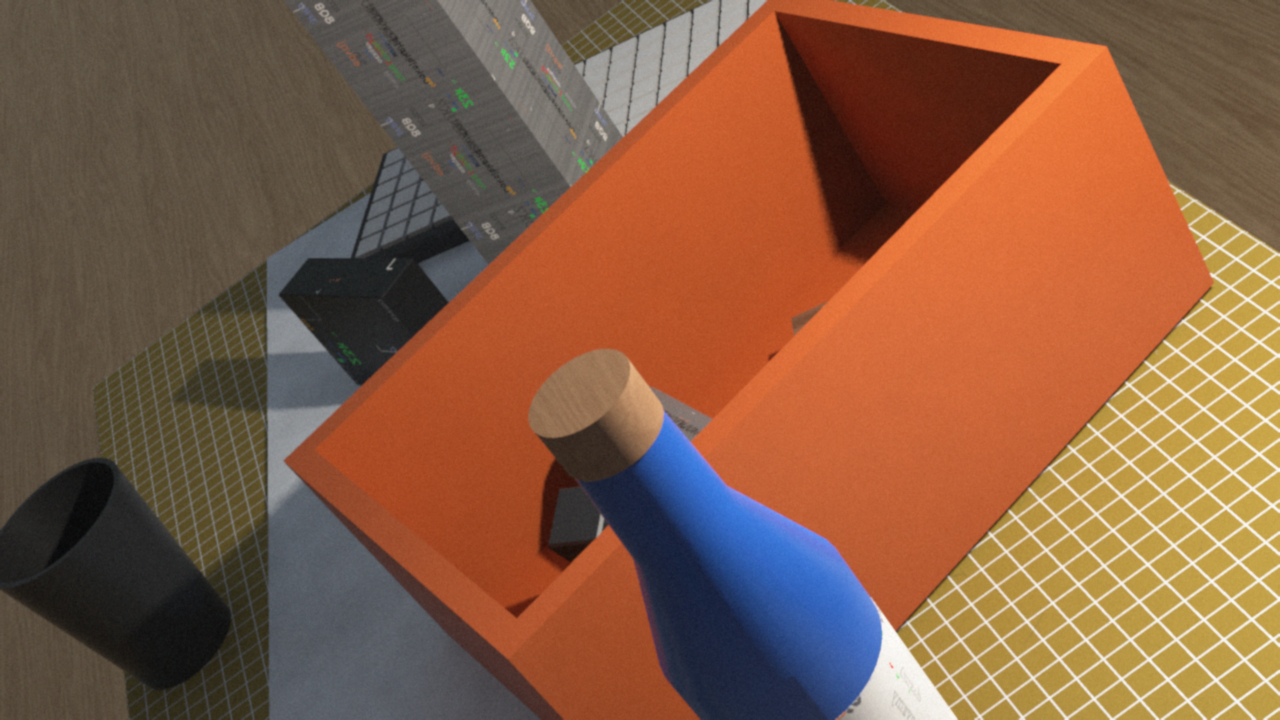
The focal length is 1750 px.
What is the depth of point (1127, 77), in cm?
191.8
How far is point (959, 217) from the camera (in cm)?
60.7
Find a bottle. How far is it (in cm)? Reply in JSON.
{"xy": [725, 567], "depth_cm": 45.8}
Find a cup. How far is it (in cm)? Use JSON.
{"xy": [112, 575], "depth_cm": 82.1}
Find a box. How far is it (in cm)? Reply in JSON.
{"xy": [362, 307], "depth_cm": 89.7}
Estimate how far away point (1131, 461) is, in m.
0.648
